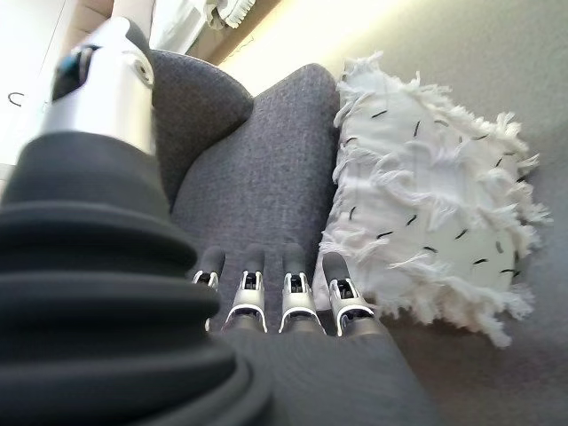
- Between point (303,74) and point (216,47), which is further from where the shot was taken?
- point (216,47)
- camera to point (227,253) longer than camera to point (403,85)?
- yes
- Let me check the distance from point (426,203) to point (403,85).
- 20.7 cm
- Range to point (322,73)?
- 53.4 cm
